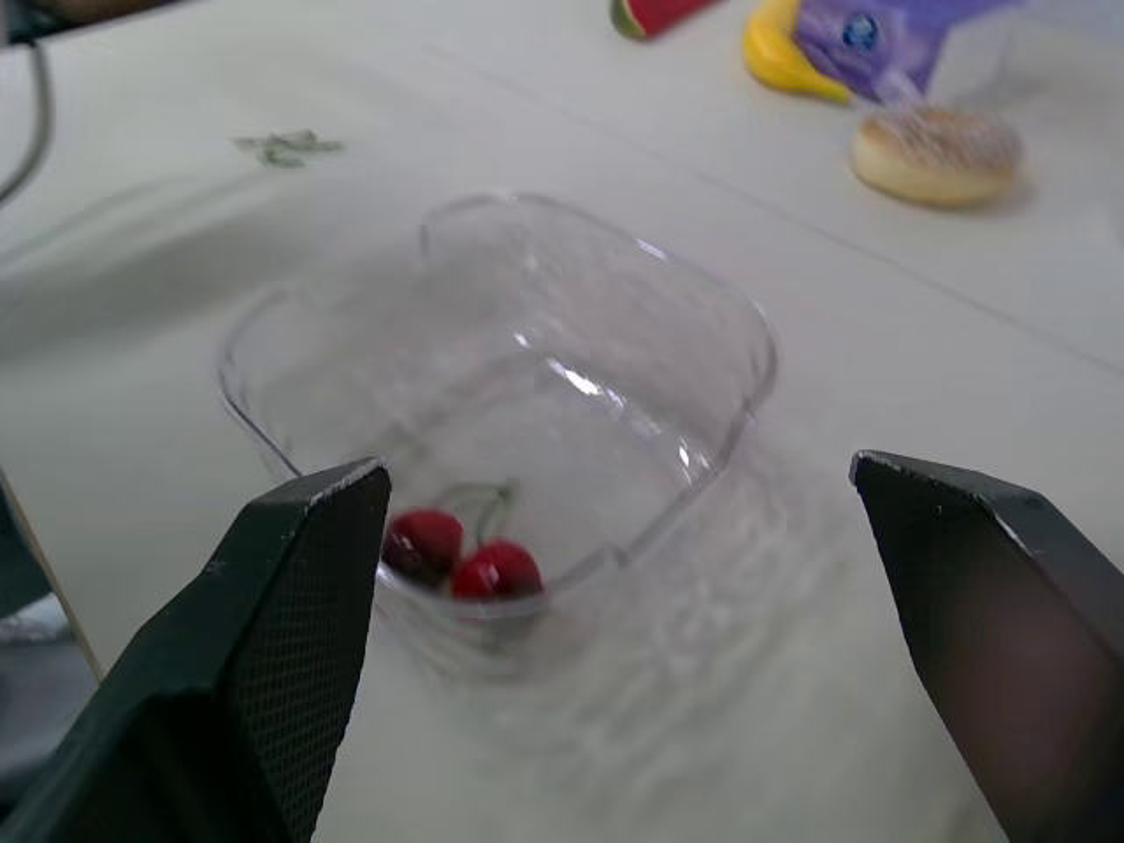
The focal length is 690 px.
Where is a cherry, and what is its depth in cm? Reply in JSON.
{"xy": [424, 540], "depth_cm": 22.4}
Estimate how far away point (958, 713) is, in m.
0.076
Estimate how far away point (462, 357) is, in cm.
31.7
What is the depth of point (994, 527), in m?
0.070
